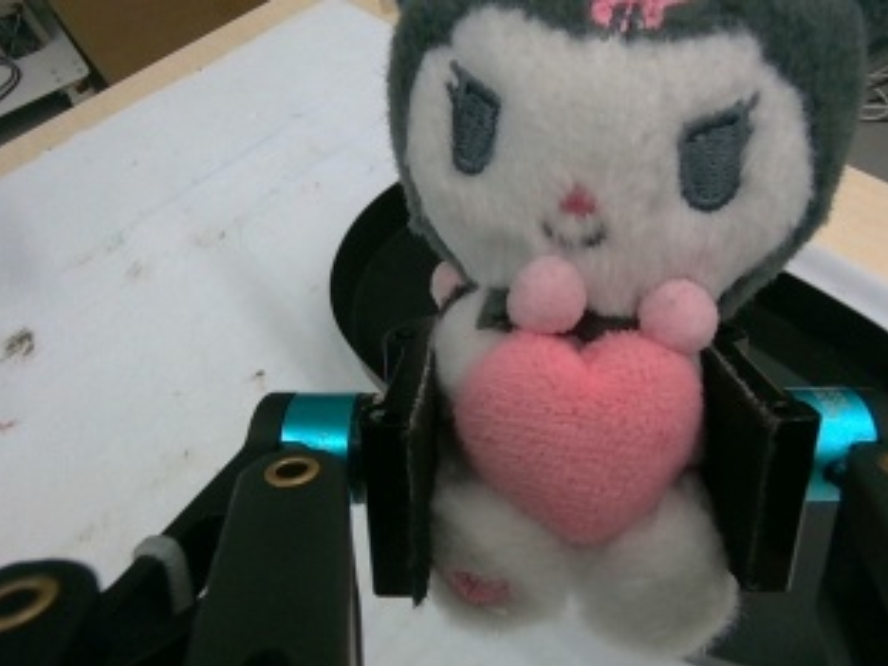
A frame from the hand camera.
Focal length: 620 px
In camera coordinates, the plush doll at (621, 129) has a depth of 70mm.
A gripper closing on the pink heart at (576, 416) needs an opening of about 28mm.
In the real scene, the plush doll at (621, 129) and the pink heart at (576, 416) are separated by 34mm, point to point.
